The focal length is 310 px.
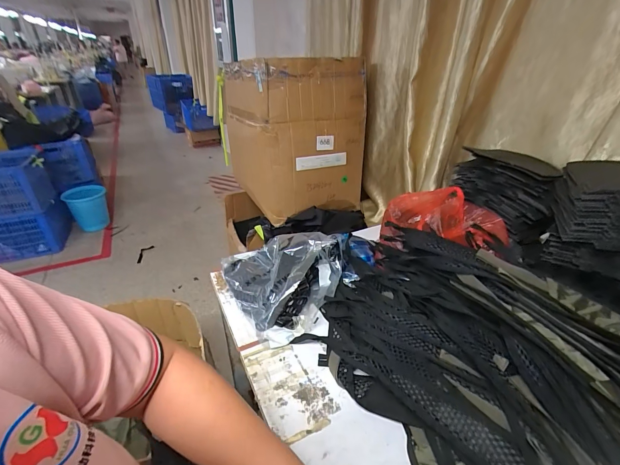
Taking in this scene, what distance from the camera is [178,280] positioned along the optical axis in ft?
6.08

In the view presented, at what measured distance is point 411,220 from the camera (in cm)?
72.0

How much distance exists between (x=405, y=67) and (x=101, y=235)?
219.5 centimetres

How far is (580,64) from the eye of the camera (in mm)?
716

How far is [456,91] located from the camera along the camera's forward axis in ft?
2.96

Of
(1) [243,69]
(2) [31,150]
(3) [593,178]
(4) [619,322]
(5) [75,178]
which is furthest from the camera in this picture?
(5) [75,178]

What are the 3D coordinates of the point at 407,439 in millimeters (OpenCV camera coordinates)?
(141, 301, 448)

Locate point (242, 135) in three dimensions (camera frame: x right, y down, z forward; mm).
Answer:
(-278, -400, 1270)

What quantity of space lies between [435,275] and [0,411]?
54.9cm

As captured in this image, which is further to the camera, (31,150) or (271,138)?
(31,150)

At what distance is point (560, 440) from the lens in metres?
0.35

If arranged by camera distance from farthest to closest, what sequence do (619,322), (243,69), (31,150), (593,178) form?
(31,150)
(243,69)
(593,178)
(619,322)

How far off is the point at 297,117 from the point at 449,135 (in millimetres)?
494

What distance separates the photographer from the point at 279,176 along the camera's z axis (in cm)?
112.1

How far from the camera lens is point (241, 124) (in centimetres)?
123.1

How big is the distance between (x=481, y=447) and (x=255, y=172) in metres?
1.11

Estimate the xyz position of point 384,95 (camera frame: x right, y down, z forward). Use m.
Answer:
(0.294, -0.537, 1.211)

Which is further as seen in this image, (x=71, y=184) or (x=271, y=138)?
(x=71, y=184)

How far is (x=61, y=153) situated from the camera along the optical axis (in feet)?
6.80

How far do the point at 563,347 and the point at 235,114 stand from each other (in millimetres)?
1297

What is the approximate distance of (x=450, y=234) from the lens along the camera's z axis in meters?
0.70

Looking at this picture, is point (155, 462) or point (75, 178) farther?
point (75, 178)

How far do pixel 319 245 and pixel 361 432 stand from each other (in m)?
0.34
